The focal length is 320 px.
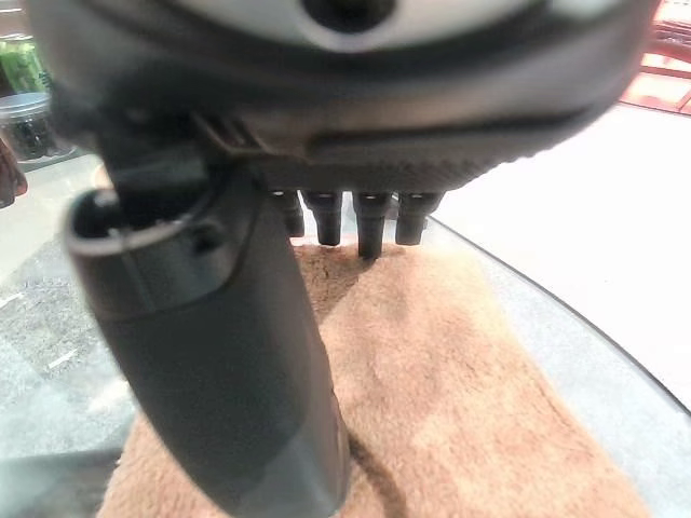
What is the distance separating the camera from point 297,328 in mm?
65

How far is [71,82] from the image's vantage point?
44 mm

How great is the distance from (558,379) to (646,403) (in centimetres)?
4.1

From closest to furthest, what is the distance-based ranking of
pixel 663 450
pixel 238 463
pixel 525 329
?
pixel 238 463
pixel 663 450
pixel 525 329

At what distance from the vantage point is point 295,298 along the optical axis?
0.06 metres

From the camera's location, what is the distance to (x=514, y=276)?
0.24 m

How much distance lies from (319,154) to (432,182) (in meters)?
0.04

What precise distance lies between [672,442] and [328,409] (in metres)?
0.18

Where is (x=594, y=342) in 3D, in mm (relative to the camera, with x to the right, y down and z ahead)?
(150, 45, 197)

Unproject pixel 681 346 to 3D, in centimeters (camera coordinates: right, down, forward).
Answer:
(20.3, 4.8, 19.5)

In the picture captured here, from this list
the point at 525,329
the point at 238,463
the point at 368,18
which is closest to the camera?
the point at 368,18

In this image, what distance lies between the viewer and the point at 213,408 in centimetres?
5.7

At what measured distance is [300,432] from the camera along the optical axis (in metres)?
0.07

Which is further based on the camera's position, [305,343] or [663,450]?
[663,450]

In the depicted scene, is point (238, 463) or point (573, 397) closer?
point (238, 463)

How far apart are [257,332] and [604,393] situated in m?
0.20

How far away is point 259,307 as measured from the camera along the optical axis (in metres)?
0.06

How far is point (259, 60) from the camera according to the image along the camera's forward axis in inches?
1.76

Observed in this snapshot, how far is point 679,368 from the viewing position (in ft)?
0.59

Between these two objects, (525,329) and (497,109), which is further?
(525,329)

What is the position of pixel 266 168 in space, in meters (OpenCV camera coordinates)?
(-0.016, -0.020, 0.066)

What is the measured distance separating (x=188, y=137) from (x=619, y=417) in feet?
0.70

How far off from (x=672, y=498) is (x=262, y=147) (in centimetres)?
20.3
